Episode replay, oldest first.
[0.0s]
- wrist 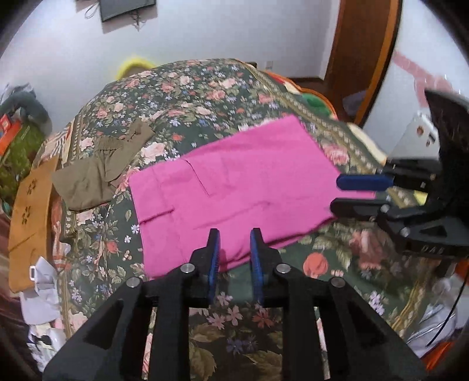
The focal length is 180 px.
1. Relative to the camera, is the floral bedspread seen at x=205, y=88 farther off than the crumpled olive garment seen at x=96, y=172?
Yes.
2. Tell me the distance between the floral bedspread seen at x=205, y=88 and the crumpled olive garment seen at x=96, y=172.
16.5 in.
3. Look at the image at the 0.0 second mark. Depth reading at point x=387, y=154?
39.3 in.
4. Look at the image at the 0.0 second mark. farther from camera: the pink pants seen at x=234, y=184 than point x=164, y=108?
No.
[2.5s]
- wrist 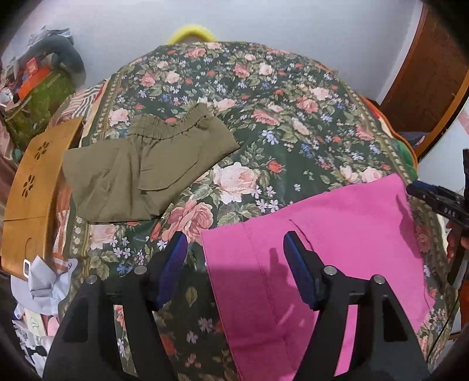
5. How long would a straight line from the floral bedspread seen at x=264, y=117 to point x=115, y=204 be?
11.0 in.
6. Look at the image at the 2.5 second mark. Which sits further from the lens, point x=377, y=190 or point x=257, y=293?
Point x=377, y=190.
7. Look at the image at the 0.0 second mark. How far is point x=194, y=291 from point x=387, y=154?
60.4 in.
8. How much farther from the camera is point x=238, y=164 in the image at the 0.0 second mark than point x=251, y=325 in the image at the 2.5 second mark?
7.0 in.
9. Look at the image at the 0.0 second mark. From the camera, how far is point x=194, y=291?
2.7 in.
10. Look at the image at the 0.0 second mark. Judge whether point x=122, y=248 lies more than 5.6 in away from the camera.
Yes.
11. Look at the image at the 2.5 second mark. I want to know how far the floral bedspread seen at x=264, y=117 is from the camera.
11.1 in.
